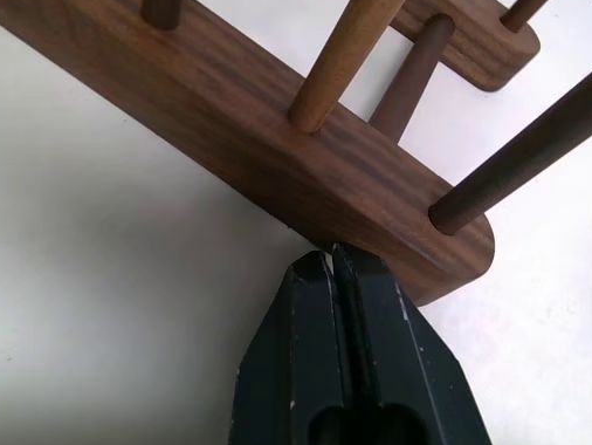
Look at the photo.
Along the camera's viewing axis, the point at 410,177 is ten centimetres out.
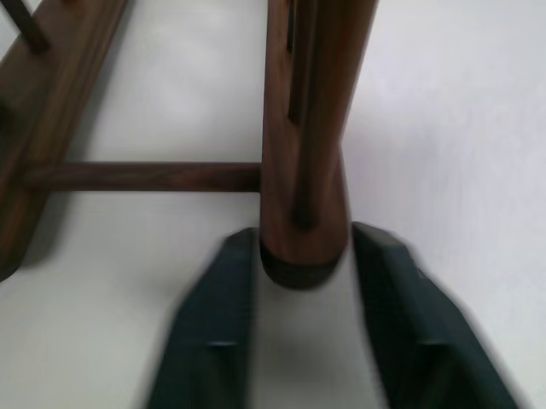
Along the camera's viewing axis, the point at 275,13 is thirteen centimetres out.
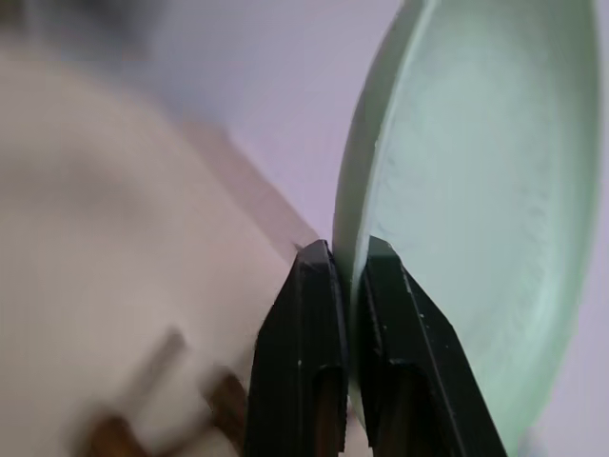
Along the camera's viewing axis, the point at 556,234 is nineteen centimetres out.
